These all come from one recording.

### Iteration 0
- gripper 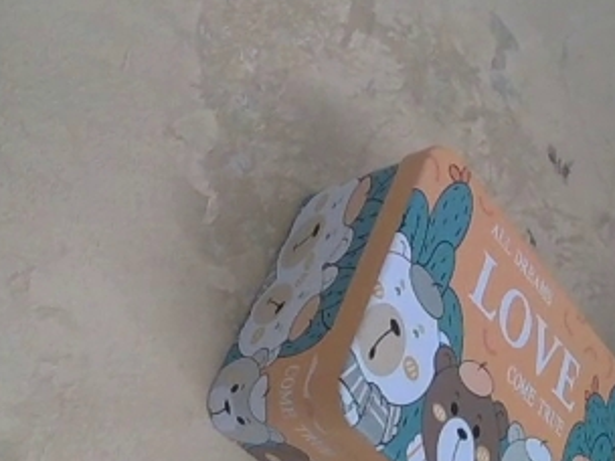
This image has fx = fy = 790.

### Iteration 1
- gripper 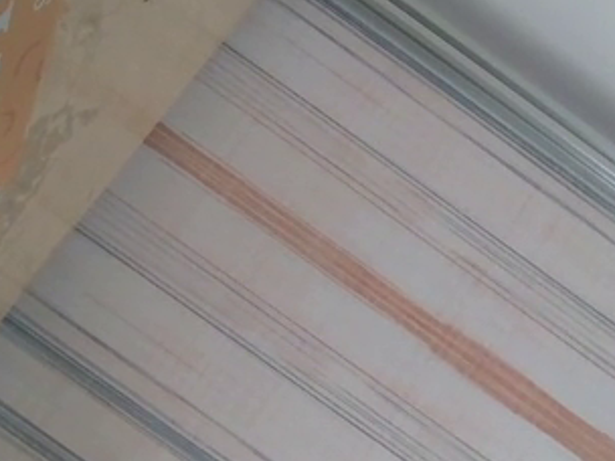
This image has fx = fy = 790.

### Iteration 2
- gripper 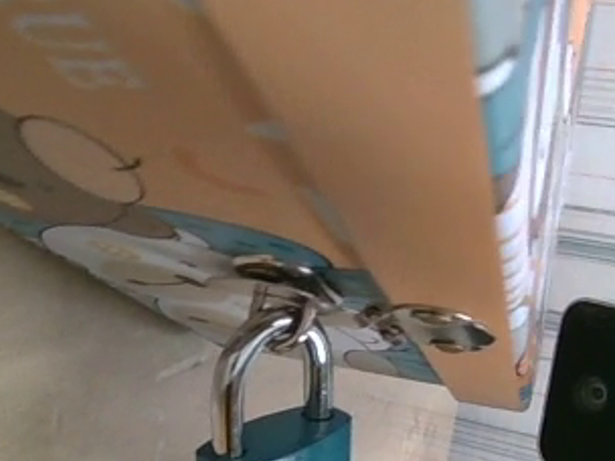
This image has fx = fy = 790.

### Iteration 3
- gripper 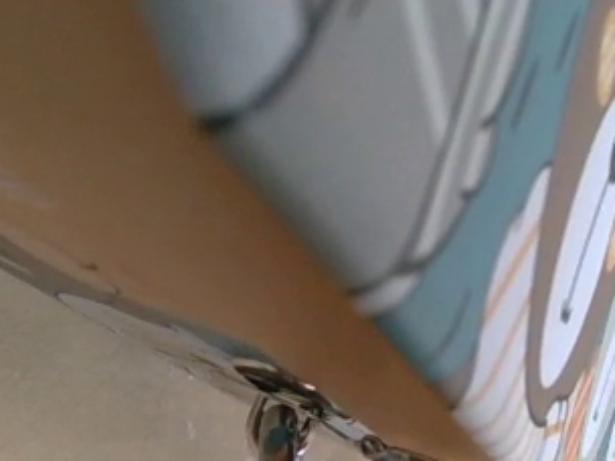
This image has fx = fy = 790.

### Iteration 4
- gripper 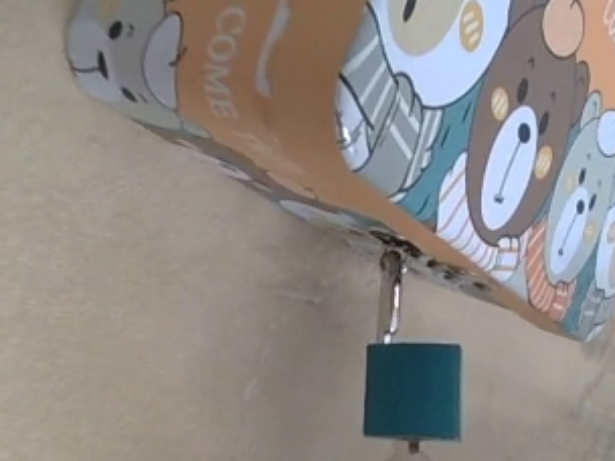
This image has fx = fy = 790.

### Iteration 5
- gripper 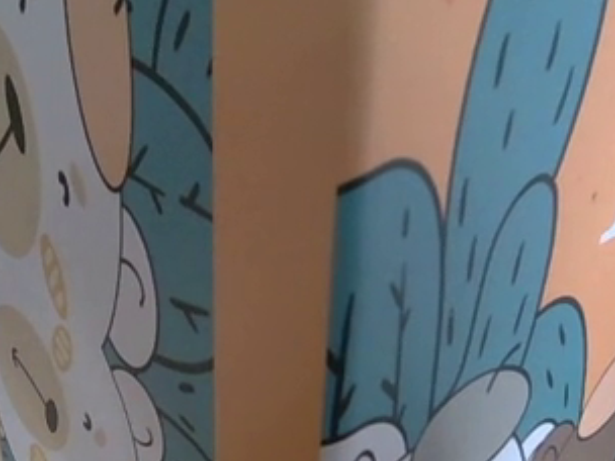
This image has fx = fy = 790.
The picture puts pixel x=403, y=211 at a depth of 5.8 centimetres.
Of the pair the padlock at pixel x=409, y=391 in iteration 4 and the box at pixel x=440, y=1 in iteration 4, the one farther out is the padlock.
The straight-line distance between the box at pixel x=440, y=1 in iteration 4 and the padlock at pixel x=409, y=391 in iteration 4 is 10.0 centimetres.
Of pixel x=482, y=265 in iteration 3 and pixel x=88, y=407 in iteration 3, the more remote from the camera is pixel x=88, y=407 in iteration 3.
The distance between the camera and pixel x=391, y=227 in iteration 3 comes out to 5.0 centimetres.
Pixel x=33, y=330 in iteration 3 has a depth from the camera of 15.2 centimetres.
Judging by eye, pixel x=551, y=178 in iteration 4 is 18.9 centimetres from the camera.
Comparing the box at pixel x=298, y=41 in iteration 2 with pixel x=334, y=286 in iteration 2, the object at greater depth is pixel x=334, y=286 in iteration 2.
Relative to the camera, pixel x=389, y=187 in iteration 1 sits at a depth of 80.8 centimetres.
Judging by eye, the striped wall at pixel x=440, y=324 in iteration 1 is 78.5 centimetres from the camera.
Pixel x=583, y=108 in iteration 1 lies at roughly 87.1 centimetres from the camera.
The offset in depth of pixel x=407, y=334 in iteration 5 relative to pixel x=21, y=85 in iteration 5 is -2.0 centimetres.
